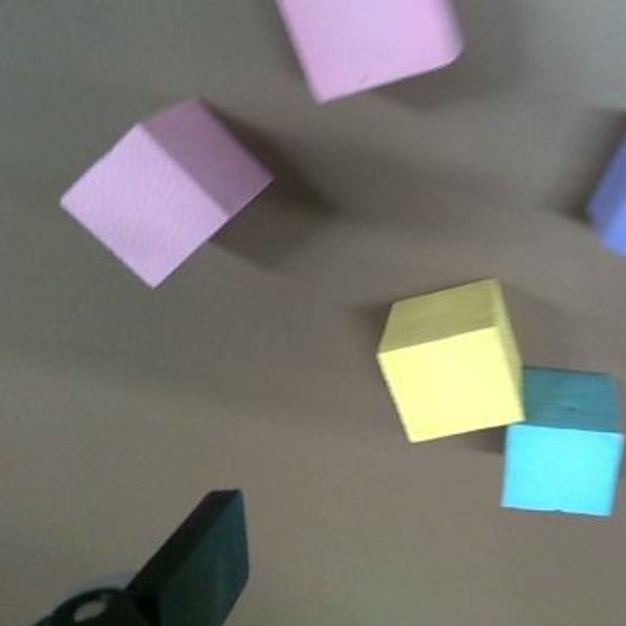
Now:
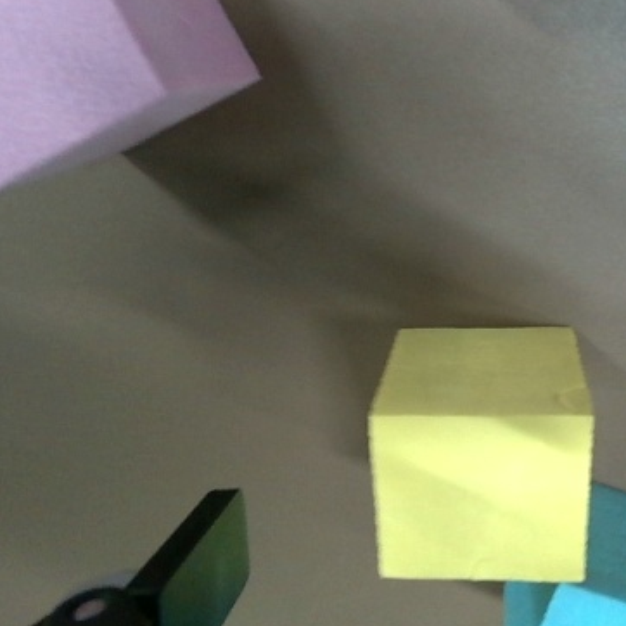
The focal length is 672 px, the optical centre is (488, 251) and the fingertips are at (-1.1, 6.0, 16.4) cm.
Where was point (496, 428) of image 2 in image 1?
[446, 346]
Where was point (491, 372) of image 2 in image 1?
[445, 315]
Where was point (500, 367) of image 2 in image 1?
[450, 311]
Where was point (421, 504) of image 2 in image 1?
[420, 398]
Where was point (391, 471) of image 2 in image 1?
[398, 382]
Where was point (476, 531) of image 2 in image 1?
[453, 407]
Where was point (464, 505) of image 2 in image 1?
[442, 394]
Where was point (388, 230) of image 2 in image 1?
[370, 247]
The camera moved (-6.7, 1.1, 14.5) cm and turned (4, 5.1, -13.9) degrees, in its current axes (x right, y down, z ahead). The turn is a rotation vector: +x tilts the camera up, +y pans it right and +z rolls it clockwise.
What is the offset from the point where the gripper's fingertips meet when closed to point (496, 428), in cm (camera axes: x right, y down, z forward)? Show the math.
In image 1: (446, 346)
Lens distortion: small
Without the rotation = (446, 346) rotated by (-4, -5.1, 13.9) degrees = (357, 375)
Disparity in x = 357 - 496 = -139 px
Pixels from centre = 357 - 488 = -131 px
Depth = (focal length · move right - pixels from centre · move ahead) / disparity = (672 · (-6.7) - (-131) · 14.5) / (-139) = (-4502.4 - (-1899.5)) / (-139) = -2602.9 / (-139) = 18.7 cm
Right of the camera = (x - centre x) · depth / focal length = (496 - 488) · 18.7 / 672 = 0.2 cm
Down from the camera = (y - centre y) · depth / focal length = (428 - 251) · 18.7 / 672 = 4.9 cm
From the fingertips = (right, down, depth) - fingertips = (0.2, 4.9, 18.7) - (-1.1, 6.0, 16.4) = (1.3, -1.1, 2.3) cm
Would closing now pinch that exact spot? no
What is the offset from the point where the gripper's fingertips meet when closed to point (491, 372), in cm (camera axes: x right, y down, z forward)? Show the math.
In image 1: (445, 315)
Lens distortion: small
Without the rotation = (445, 315) rotated by (-4, -5.1, 13.9) degrees = (364, 343)
Disparity in x = 364 - 491 = -127 px
Pixels from centre = 364 - 488 = -124 px
Depth = (focal length · move right - pixels from centre · move ahead) / disparity = (672 · (-6.7) - (-124) · 14.5) / (-127) = (-4502.4 - (-1798)) / (-127) = -2704.4 / (-127) = 21.3 cm
Right of the camera = (x - centre x) · depth / focal length = (491 - 488) · 21.3 / 672 = 0.1 cm
Down from the camera = (y - centre y) · depth / focal length = (372 - 251) · 21.3 / 672 = 3.8 cm
From the fingertips = (right, down, depth) - fingertips = (0.1, 3.8, 21.3) - (-1.1, 6.0, 16.4) = (1.2, -2.2, 4.9) cm
Would closing now pinch that exact spot? no
